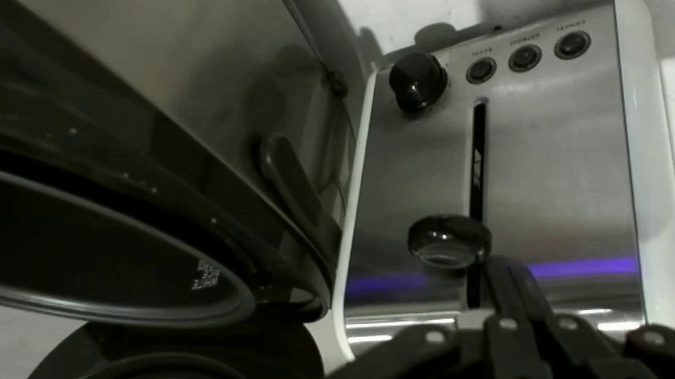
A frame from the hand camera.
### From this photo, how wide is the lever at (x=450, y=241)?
32 mm

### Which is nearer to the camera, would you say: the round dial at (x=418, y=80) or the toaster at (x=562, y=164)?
the toaster

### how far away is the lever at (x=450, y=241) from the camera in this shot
196 mm

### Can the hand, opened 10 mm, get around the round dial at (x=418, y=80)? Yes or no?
no

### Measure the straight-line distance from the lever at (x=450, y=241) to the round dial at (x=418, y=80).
107 mm

